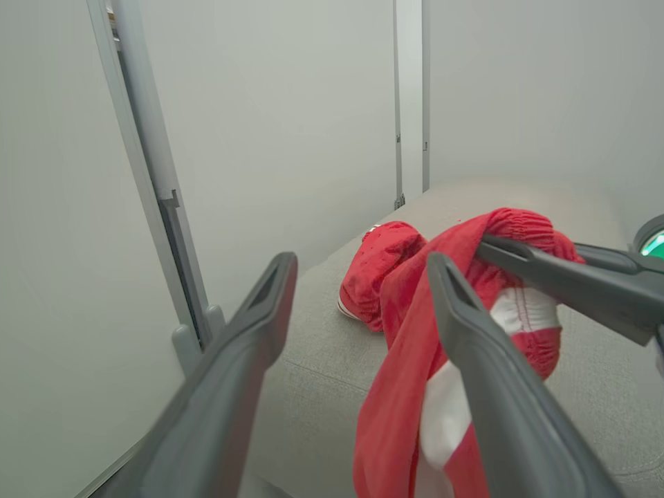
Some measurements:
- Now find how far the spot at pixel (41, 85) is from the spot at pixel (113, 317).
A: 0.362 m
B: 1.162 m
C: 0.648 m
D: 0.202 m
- A
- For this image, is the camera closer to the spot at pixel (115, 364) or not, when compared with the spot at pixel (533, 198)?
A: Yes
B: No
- A
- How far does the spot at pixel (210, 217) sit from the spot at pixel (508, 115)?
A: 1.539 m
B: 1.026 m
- B
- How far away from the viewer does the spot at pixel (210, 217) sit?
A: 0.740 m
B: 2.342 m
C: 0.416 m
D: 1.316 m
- A
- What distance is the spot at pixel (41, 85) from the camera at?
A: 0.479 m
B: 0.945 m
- A
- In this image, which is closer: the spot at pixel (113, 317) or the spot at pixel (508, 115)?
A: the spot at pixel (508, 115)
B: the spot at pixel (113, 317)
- B
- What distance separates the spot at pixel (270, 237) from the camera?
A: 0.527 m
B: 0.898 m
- B
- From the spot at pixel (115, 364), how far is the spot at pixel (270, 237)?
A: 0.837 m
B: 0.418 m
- B
